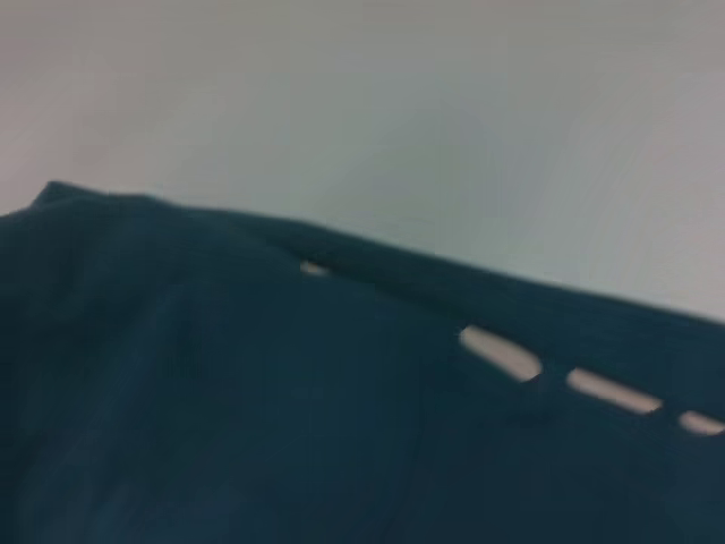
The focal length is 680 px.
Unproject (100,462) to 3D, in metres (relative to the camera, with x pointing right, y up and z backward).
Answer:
(-0.107, -0.075, -0.276)

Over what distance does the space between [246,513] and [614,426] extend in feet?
0.445

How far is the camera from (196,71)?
460mm

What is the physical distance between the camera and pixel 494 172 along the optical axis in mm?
335

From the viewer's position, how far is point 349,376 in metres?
0.274

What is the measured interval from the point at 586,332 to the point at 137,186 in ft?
0.877

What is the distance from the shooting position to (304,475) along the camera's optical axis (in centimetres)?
25.5

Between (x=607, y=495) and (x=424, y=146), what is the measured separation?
0.650 ft

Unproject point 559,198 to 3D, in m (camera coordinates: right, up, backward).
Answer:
(0.087, 0.035, -0.315)

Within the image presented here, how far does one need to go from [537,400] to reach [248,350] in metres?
0.121

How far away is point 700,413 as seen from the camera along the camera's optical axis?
9.36 inches

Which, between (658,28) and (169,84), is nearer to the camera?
(658,28)

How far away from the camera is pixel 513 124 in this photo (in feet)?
1.159

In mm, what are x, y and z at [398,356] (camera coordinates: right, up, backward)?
(12, -33, -275)

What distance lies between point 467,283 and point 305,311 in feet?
0.234

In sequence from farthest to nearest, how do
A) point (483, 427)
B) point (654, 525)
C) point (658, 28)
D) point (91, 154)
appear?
point (91, 154), point (658, 28), point (483, 427), point (654, 525)

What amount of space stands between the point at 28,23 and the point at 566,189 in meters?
0.475

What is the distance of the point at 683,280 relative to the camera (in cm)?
27.3

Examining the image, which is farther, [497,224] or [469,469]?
[497,224]

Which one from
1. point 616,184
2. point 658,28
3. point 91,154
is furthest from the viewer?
point 91,154

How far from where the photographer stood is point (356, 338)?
28.4 centimetres

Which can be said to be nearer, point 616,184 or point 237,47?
point 616,184

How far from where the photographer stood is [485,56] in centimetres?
39.5
